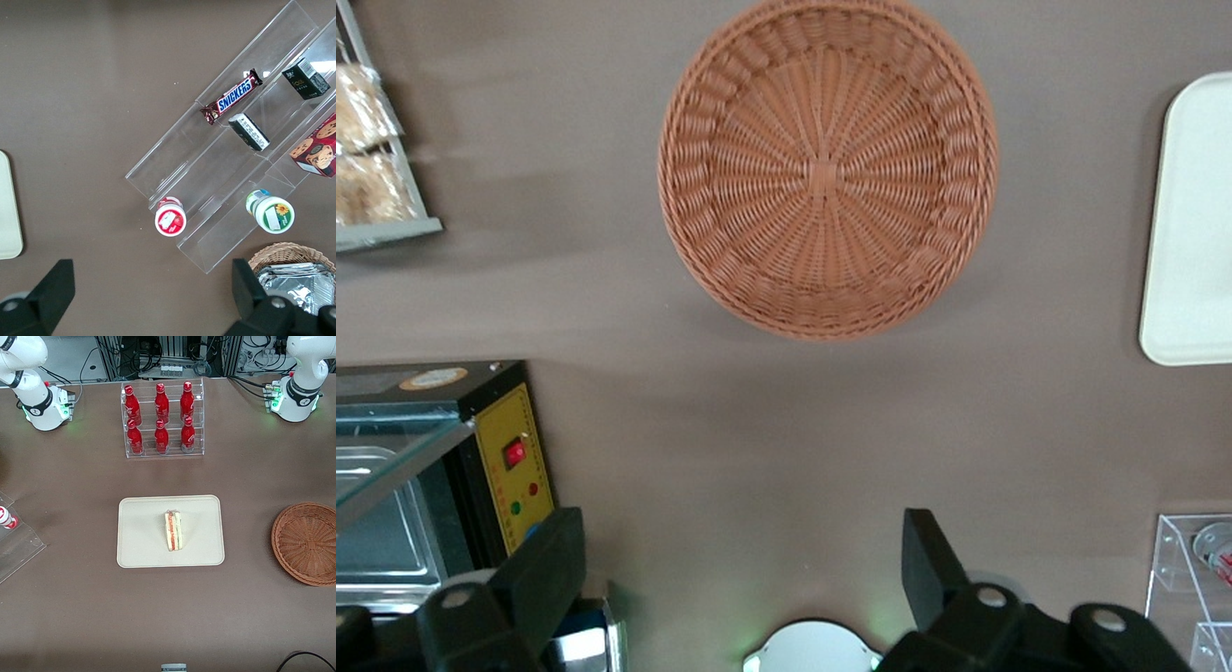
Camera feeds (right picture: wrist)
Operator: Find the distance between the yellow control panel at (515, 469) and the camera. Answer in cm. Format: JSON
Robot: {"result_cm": 57.1}
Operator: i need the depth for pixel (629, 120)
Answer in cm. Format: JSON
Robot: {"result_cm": 51.8}
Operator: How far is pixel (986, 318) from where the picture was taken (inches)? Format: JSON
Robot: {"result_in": 21.6}
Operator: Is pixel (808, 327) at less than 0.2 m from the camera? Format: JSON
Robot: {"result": false}
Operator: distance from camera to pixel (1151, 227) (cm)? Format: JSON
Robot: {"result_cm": 51.0}
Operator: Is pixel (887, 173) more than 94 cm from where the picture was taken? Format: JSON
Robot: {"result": false}
